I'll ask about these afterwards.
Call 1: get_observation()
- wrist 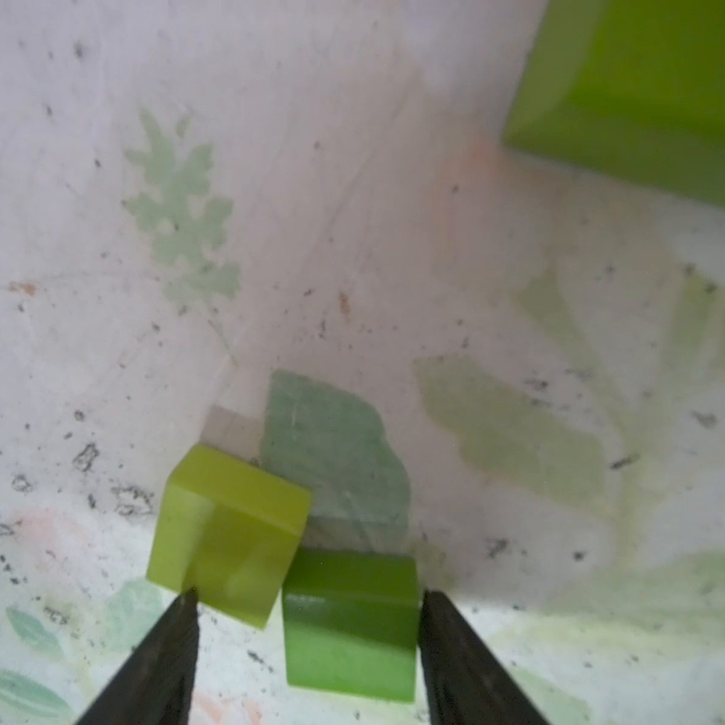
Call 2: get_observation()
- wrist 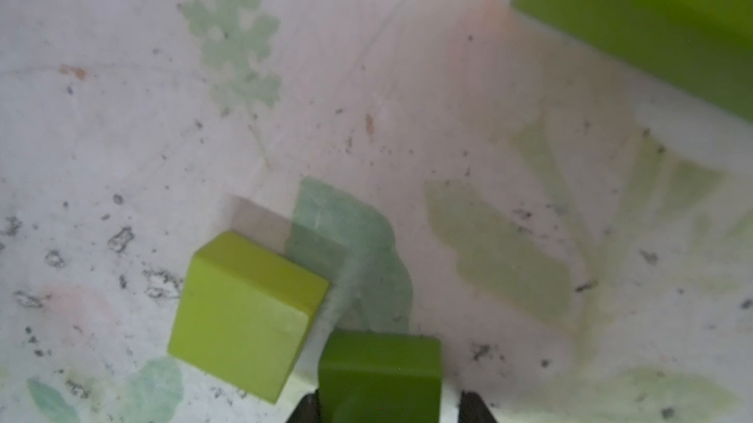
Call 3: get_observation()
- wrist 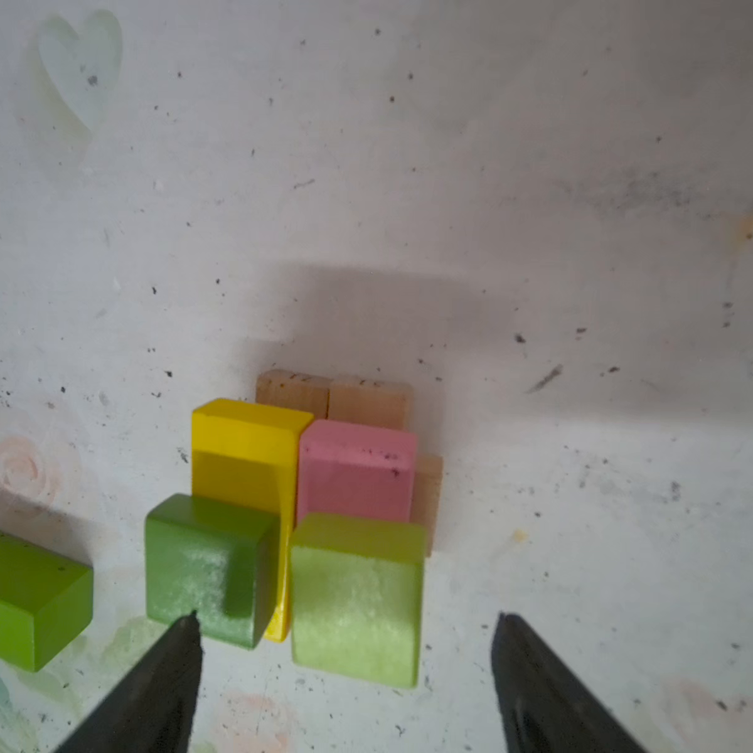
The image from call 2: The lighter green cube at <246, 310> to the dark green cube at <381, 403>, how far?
3.9 cm
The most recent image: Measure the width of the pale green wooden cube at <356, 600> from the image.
2.9 cm
